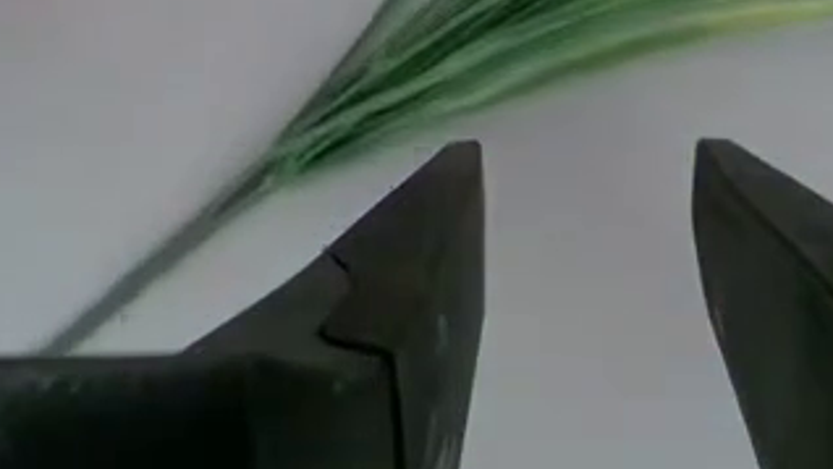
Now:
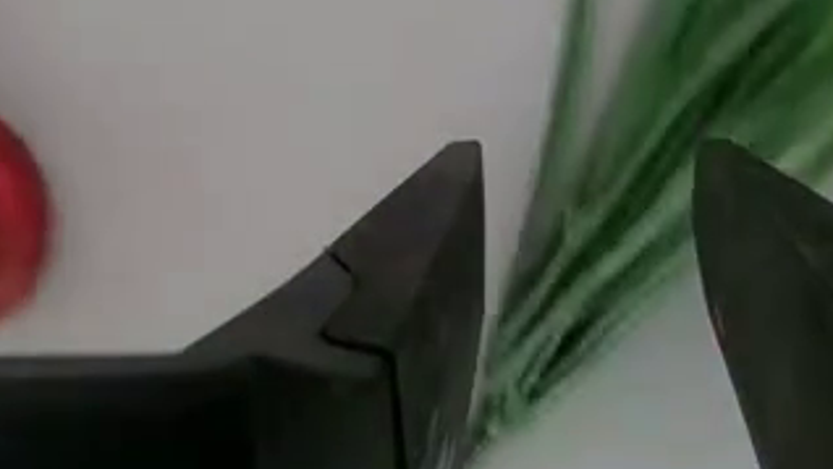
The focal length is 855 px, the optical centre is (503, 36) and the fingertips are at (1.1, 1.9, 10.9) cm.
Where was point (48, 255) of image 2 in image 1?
out of view
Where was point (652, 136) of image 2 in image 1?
[451, 23]
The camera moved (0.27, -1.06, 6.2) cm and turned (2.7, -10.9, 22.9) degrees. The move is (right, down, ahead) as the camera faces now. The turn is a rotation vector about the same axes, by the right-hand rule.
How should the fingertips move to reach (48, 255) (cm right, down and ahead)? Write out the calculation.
In image 1: out of view, so can't triangulate
Depth: about 16.5 cm
Right of the camera = (x - centre x) * depth / focal length = (48 - 503) * 16.5 / 855 = -8.8 cm
Down from the camera = (y - centre y) * depth / focal length = (255 - 36) * 16.5 / 855 = 4.2 cm
From the fingertips = (right, down, depth) - fingertips = (-8.8, 4.2, 16.5) - (1.1, 1.9, 10.9) = (-9.9, 2.3, 5.6) cm
Would the fingertips close on that exact spot? no
